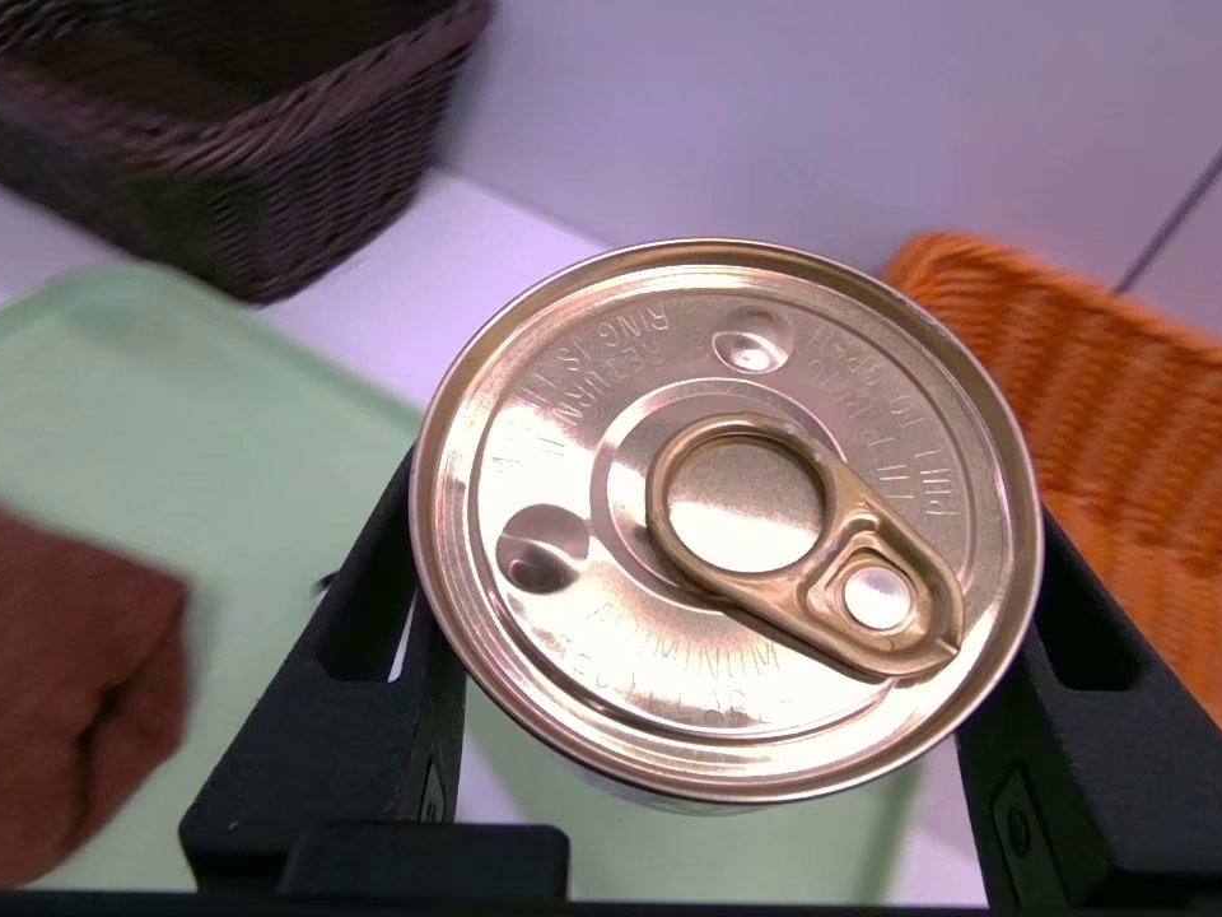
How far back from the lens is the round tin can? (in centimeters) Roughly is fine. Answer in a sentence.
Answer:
By my estimate, the round tin can is 9 cm from the camera.
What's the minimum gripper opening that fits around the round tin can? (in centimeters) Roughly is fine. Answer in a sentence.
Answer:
The span of the round tin can from edge to edge is 7 cm.
